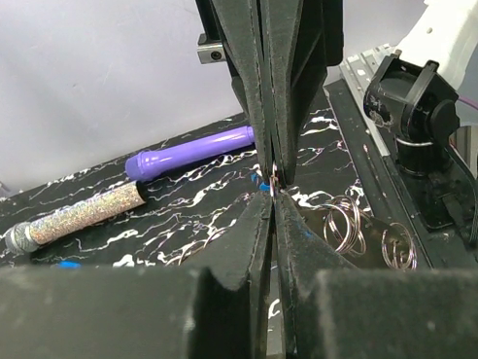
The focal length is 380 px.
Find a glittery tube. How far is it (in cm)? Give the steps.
Location: (70, 219)
Endpoints: (8, 244), (137, 190)
Span in pixels = √((137 - 8)² + (244 - 190)²) = 140 px
Actual span ≈ 21.9 cm
Distance from the camera = focal length · actual span / span in pixels = 380 · 21.9 / 140 = 59.4 cm
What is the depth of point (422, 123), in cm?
38.6
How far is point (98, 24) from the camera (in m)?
0.585
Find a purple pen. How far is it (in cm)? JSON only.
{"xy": [148, 163], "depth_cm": 61.7}
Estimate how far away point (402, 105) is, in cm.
38.1
